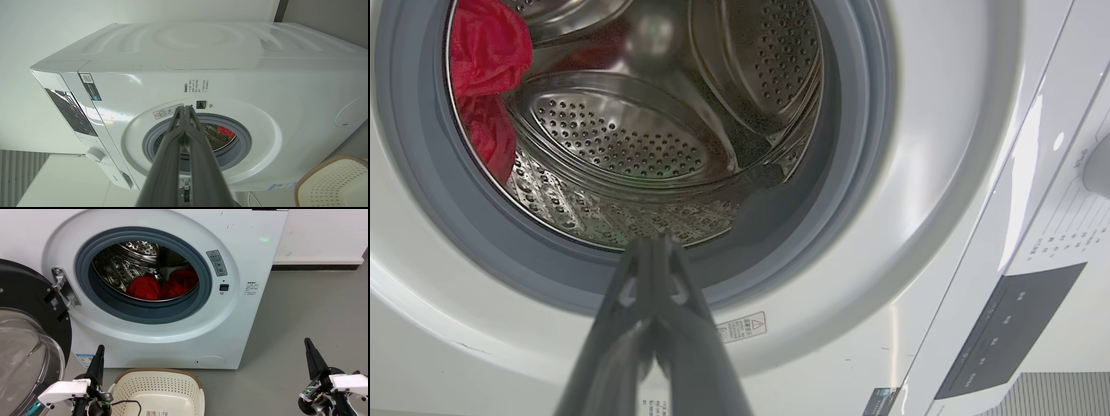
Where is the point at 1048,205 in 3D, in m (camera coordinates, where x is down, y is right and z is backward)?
(-0.001, 0.221, -0.358)

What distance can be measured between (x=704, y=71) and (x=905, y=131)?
40.9 cm

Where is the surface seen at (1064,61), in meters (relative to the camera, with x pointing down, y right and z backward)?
(-0.088, 0.195, -0.301)

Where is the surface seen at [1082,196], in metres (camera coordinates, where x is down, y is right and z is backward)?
(-0.008, 0.246, -0.361)

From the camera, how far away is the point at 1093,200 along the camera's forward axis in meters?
0.367

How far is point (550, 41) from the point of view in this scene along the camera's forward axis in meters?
0.617

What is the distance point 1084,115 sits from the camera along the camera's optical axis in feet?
1.058

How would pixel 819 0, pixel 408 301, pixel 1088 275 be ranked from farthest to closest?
pixel 1088 275 > pixel 408 301 > pixel 819 0

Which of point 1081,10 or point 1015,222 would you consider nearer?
point 1081,10

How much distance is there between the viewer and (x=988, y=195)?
0.341 meters

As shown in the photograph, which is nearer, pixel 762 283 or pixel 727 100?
pixel 762 283

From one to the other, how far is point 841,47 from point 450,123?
0.310m

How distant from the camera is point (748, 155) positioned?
2.403 feet

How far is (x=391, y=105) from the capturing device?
26.9cm

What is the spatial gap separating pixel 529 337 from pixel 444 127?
0.668 feet

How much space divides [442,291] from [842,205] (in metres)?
0.347

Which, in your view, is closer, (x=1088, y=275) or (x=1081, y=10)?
(x=1081, y=10)

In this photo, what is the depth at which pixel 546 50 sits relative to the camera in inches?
24.55

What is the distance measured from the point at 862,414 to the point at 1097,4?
1.230ft

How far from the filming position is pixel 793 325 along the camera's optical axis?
1.337ft

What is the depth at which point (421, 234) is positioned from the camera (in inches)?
12.80

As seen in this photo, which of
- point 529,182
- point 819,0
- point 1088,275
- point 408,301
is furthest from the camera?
point 529,182

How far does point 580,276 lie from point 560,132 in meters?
0.375
